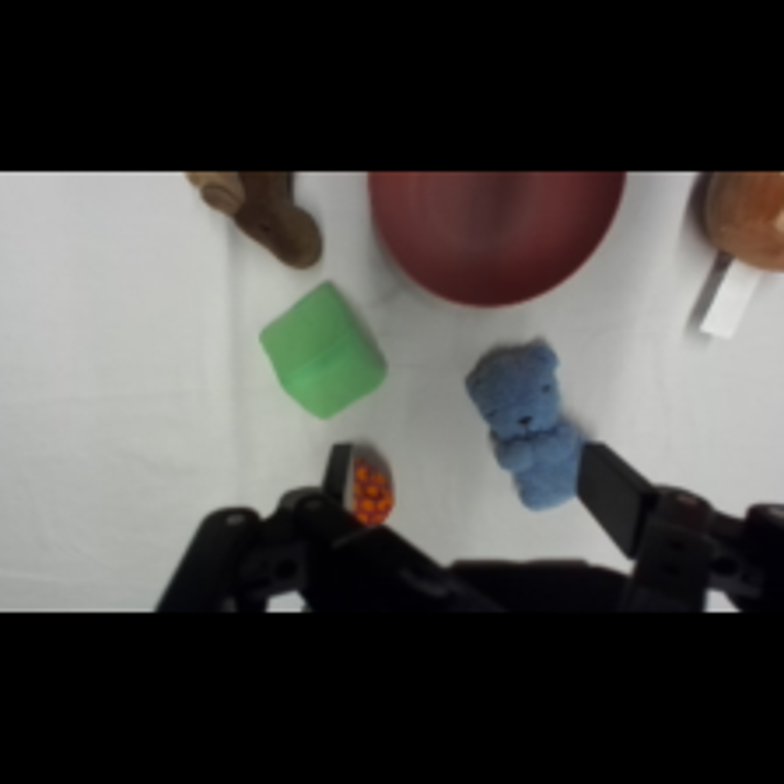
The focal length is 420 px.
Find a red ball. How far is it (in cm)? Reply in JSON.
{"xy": [372, 491], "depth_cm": 37.0}
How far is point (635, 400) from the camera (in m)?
0.39
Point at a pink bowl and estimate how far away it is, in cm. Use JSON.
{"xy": [495, 229], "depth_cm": 34.5}
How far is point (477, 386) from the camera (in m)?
0.36
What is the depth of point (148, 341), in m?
0.38
